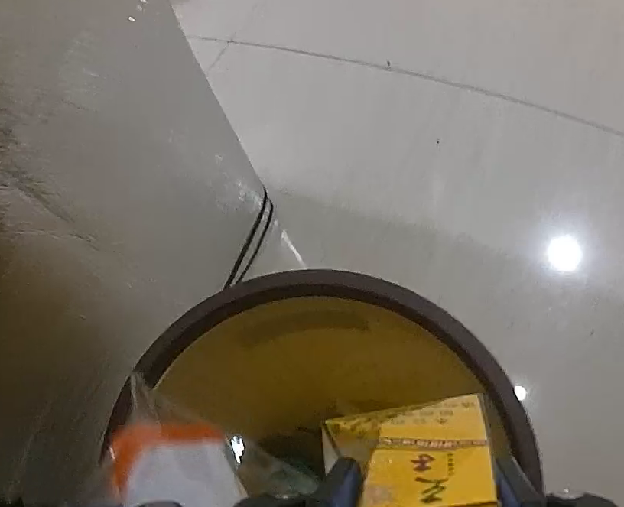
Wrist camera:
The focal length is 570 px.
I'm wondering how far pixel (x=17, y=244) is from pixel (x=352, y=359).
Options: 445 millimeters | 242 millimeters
242 millimeters
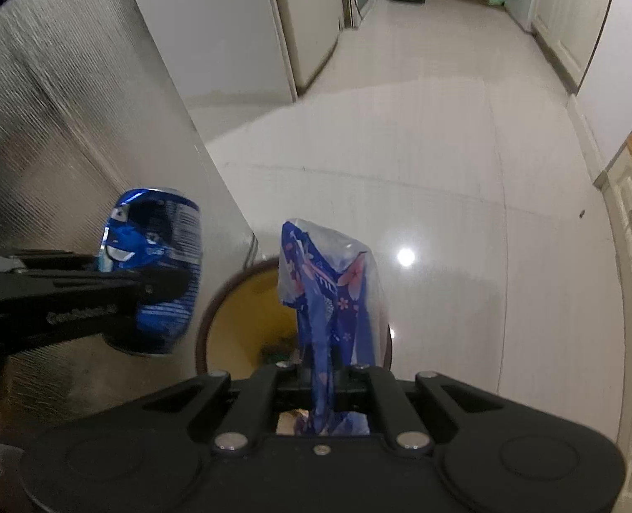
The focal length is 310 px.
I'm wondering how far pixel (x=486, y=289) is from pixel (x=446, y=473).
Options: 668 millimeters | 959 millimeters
668 millimeters
